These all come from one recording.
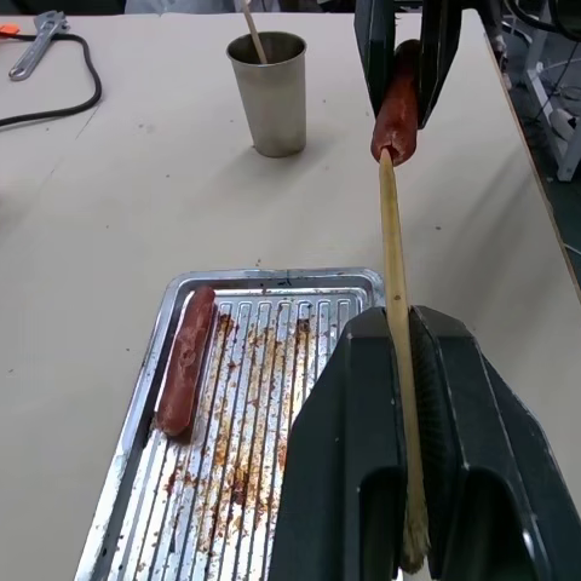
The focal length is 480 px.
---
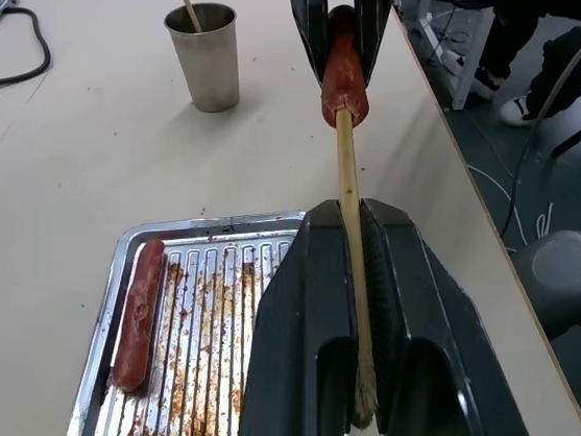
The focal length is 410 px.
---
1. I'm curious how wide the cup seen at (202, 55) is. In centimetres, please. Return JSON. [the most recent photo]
{"value_cm": 5.4}
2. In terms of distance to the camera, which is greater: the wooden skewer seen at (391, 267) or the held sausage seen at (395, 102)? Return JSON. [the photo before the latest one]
{"value": "held sausage"}
